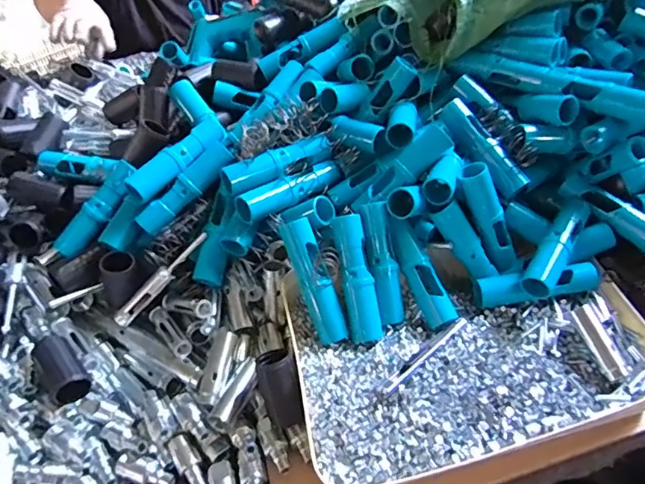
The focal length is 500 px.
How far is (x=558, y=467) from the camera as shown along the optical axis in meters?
0.426

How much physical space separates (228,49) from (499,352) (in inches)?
23.48

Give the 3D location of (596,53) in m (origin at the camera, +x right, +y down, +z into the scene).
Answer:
(0.320, -0.219, 0.571)

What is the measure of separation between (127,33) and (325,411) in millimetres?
1187

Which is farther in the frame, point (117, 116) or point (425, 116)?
point (117, 116)

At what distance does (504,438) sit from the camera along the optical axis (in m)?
0.400

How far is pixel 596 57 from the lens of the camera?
1.849ft

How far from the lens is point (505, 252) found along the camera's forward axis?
20.59 inches

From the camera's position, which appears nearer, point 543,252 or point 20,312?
point 543,252

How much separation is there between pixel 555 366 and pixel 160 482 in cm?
36.6

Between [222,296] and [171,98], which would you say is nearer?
[222,296]

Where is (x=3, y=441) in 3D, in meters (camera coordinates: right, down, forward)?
(-0.282, 0.176, 0.458)

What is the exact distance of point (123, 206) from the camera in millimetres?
552

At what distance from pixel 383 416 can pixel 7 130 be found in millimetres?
585

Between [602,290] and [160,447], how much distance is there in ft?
1.490

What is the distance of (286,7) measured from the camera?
2.364 ft

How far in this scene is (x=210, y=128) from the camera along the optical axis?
56.7cm

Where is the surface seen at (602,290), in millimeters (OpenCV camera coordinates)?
(284, 50, 499)

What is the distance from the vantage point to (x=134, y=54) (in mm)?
1270

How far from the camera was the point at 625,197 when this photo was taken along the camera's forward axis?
0.510m

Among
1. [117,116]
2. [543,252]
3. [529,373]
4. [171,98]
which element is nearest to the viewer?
[529,373]

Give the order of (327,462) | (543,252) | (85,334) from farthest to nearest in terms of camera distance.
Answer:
1. (85,334)
2. (543,252)
3. (327,462)

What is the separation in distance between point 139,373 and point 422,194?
34.3 centimetres
